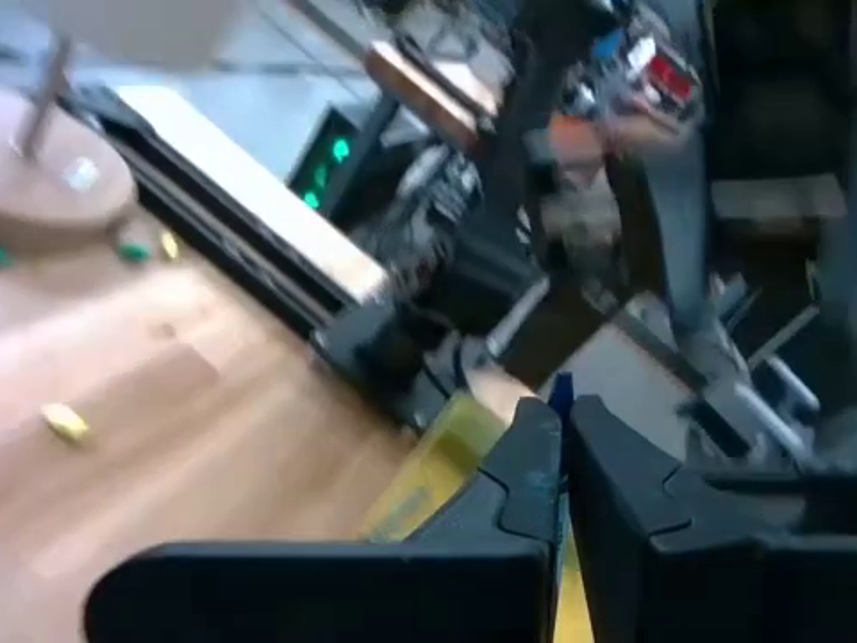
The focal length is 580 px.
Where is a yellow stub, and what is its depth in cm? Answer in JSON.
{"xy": [66, 422], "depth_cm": 33.1}
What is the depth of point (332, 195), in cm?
185.0
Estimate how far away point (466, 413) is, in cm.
47.9
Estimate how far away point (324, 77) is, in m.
3.691
